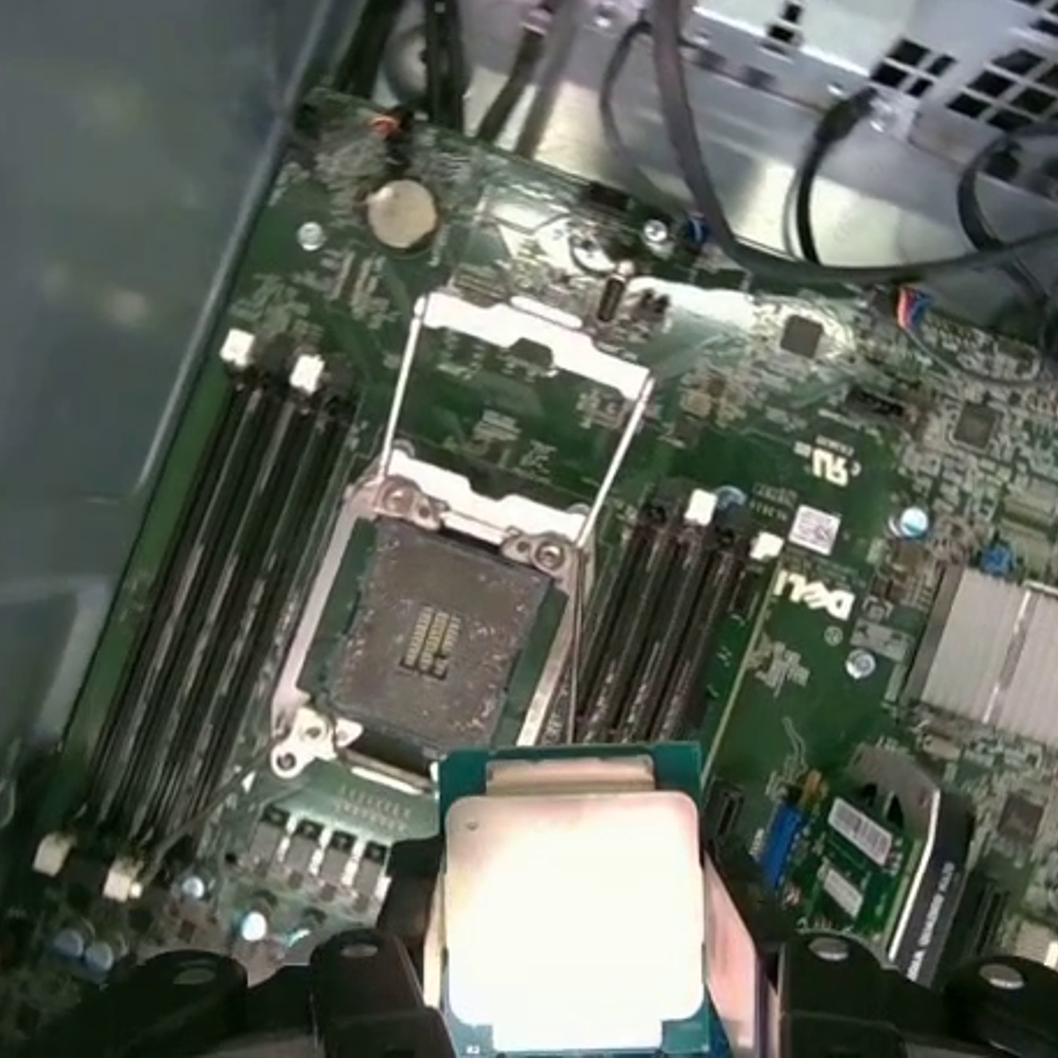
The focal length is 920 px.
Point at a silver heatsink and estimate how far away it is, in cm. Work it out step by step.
Location: (1005, 651)
Opposite edges: (982, 722), (1030, 587)
Size in the image = sqrt((1030 - 982)^2 + (722 - 587)^2) = 143 px
True size ≈ 4.1 cm
Depth = focal length * true size / size in the image = 920 * 4.1 / 143 = 26.4 cm
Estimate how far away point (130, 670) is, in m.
0.26
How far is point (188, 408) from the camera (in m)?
0.27
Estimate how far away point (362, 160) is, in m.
0.27
